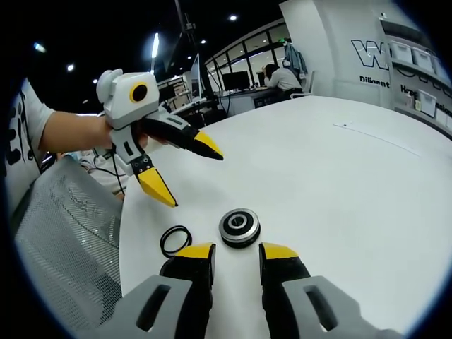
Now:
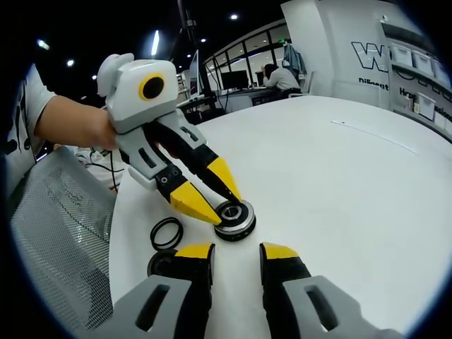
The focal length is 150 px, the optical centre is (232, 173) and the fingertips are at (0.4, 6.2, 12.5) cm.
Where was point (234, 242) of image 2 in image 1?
[240, 249]
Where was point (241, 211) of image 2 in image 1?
[247, 220]
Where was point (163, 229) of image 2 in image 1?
[172, 236]
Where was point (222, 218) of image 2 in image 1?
[228, 227]
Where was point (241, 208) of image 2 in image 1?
[246, 218]
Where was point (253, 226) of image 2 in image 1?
[257, 234]
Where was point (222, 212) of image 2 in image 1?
[229, 221]
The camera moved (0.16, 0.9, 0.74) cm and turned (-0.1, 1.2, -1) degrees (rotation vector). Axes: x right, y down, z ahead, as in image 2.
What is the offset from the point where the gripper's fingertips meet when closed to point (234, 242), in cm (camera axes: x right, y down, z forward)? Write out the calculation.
Match in image 1: (240, 249)
Lens distortion: small
Corrected for the turn = (240, 249) rotated by (0.1, -1.2, 1) degrees = (236, 249)
Shift in y = 249 − 242 = 7 px, too small to triangulate
Estimated depth ≈ 12.9 cm
Right of the camera ≈ 0.2 cm
Down from the camera ≈ 6.4 cm
From the fingertips = (right, down, depth) − fingertips = (0.2, 6.4, 12.9) − (0.4, 6.2, 12.5) = (-0.2, 0.2, 0.4) cm
Would the fingertips close on that exact spot? yes
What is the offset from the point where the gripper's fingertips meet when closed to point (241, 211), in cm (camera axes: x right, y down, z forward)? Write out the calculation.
Match in image 1: (247, 220)
Lens distortion: small
Corrected for the turn = (247, 220) rotated by (0.1, -1.2, 1) degrees = (243, 220)
Shift in y = 220 − 211 = 9 px, too small to triangulate
Estimated depth ≈ 13.5 cm
Right of the camera = (x − centre x) × depth / focal length = (241 − 232) × 13.5 / 150 = 0.8 cm
Down from the camera = (y − centre y) × depth / focal length = (211 − 173) × 13.5 / 150 = 3.4 cm
From the fingertips = (right, down, depth) − fingertips = (0.8, 3.4, 13.5) − (0.4, 6.2, 12.5) = (0.4, -2.8, 1.0) cm
Would the fingertips close on that exact spot? no
